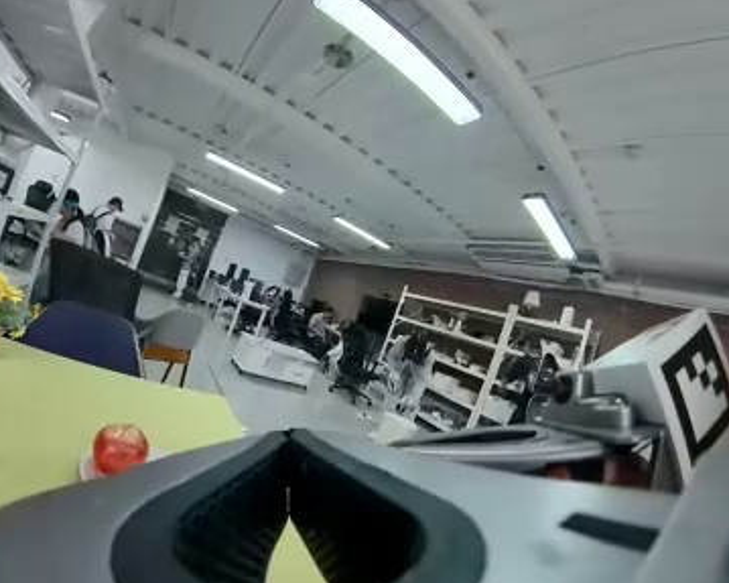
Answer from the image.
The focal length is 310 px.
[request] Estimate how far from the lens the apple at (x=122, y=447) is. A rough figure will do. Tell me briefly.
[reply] It's roughly 0.3 metres from the lens.
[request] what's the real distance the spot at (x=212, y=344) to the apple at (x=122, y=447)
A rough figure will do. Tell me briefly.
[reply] About 4.1 metres, straight-line.
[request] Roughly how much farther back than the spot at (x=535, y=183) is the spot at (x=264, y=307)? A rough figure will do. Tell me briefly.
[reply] 1.7 metres farther.
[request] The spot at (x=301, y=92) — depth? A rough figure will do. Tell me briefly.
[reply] Around 2.5 metres.
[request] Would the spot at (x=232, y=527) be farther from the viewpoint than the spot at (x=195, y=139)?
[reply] no
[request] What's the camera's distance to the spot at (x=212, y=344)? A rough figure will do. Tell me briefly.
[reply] Somewhere near 4.0 metres.
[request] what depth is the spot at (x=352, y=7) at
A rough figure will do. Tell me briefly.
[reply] That's 1.2 metres.
